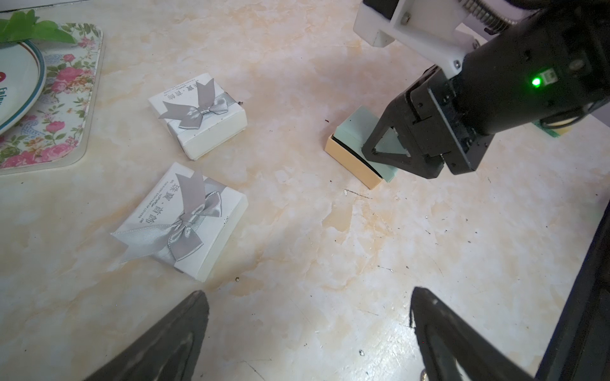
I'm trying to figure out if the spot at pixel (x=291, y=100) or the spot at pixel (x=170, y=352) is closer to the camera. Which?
The spot at pixel (x=170, y=352)
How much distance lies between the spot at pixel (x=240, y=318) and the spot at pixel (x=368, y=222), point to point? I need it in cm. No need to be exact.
16 cm
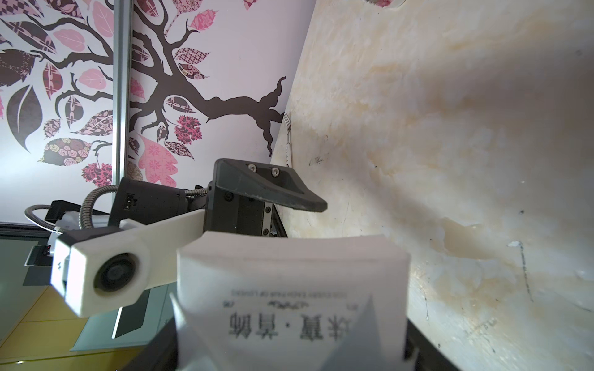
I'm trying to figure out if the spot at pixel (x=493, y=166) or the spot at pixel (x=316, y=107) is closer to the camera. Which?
The spot at pixel (x=493, y=166)
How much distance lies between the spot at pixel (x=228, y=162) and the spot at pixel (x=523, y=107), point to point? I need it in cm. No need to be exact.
22 cm
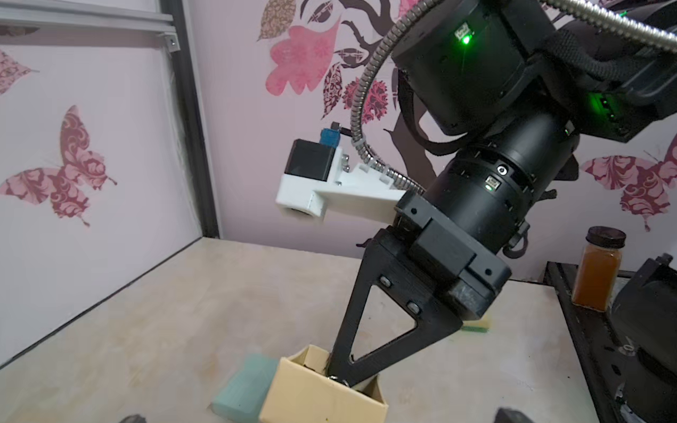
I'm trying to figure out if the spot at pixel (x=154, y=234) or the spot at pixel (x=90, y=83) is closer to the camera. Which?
The spot at pixel (x=90, y=83)
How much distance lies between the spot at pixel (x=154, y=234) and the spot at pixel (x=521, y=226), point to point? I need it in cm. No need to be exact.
72 cm
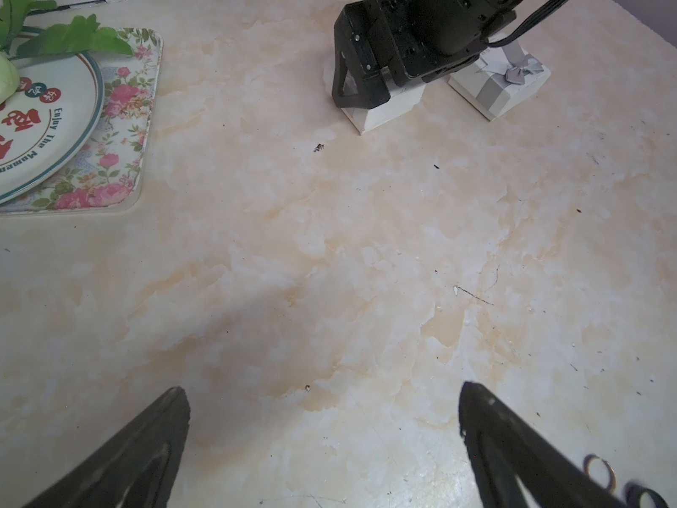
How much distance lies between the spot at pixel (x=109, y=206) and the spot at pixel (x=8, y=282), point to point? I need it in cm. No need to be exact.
9 cm
